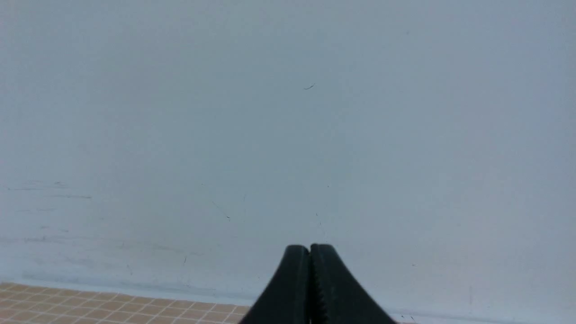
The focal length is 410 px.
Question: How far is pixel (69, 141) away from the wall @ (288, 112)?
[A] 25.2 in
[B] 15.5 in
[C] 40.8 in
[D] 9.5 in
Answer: [B] 15.5 in

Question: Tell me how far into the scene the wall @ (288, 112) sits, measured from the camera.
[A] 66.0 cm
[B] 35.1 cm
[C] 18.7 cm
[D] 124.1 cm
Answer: [A] 66.0 cm

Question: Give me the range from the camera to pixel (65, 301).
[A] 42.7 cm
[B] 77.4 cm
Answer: [B] 77.4 cm

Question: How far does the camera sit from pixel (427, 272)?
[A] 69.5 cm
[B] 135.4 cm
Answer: [A] 69.5 cm

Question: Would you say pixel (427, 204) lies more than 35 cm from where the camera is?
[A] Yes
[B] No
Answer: [A] Yes

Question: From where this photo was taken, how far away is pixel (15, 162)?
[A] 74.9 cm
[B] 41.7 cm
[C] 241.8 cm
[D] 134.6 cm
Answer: [A] 74.9 cm

